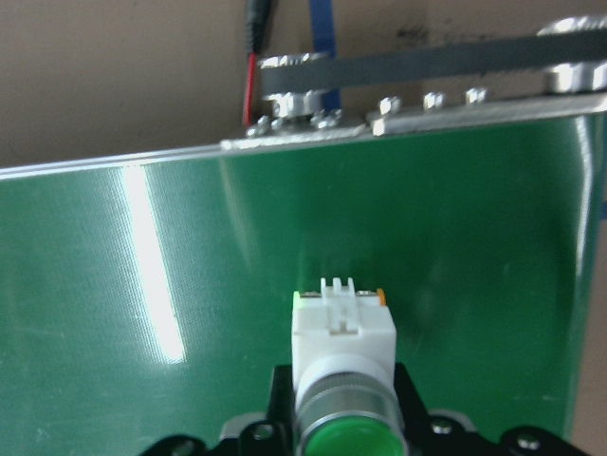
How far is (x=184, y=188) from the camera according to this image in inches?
6.22

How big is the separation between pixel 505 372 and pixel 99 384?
16.9 cm

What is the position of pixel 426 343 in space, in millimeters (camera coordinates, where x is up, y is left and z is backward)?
(-46, -47, -174)

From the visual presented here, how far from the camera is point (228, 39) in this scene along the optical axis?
0.21m

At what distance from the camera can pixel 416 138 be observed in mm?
149

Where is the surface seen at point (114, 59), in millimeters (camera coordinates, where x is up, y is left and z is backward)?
(81, 93, -212)

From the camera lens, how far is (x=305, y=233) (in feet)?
0.53

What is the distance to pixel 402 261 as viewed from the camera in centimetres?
16.4

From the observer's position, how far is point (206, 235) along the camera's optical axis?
16.4cm

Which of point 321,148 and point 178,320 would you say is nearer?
point 321,148

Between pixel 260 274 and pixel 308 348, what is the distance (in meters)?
0.04

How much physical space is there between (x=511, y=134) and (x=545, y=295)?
0.06m

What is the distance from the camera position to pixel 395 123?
0.15 metres

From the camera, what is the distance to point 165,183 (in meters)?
0.16

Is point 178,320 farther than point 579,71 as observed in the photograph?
Yes

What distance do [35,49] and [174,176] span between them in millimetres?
121

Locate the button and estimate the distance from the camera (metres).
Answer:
[342, 351], 0.135 metres

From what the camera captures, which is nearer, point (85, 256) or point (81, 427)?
point (85, 256)

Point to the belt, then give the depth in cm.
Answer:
(142, 285), 17.1 cm
